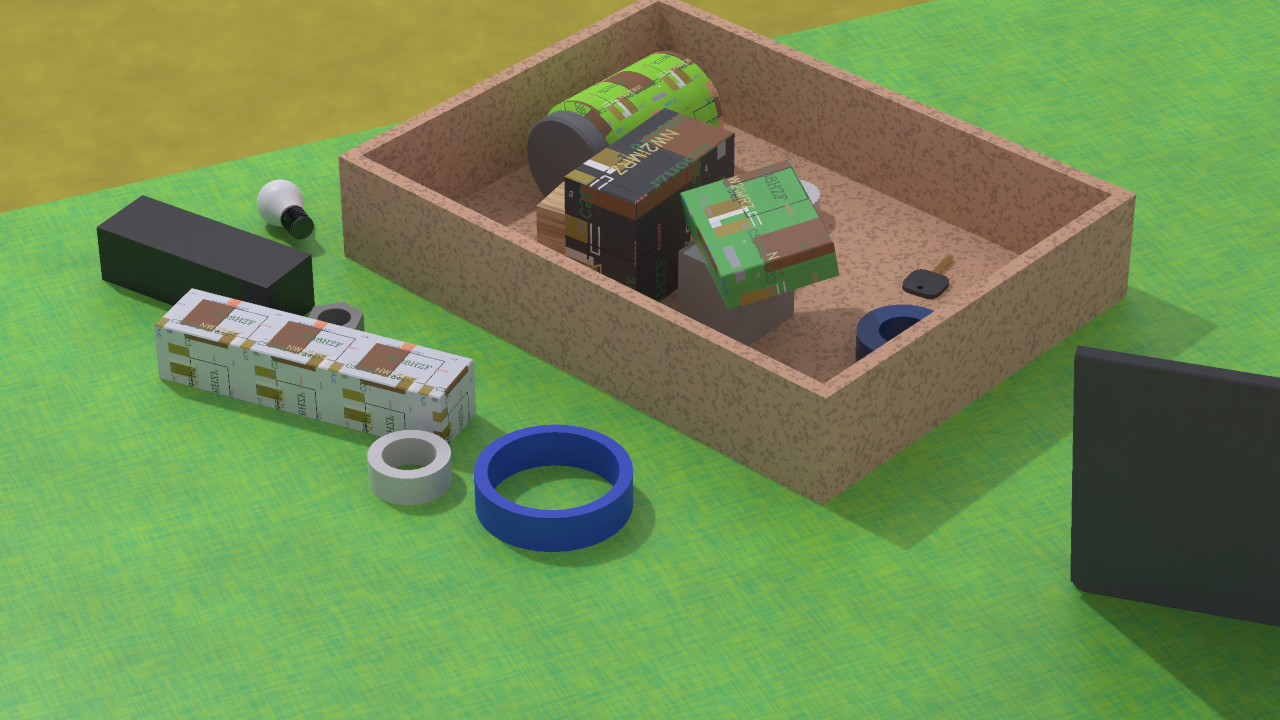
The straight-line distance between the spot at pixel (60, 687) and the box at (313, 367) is 0.3 metres.
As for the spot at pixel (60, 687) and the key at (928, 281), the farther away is the key at (928, 281).
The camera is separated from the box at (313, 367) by 2.0 metres.
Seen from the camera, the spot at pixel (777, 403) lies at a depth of 1.9 metres.
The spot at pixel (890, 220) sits 2.2 metres from the camera.
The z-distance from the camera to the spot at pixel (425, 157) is 2.2 metres.
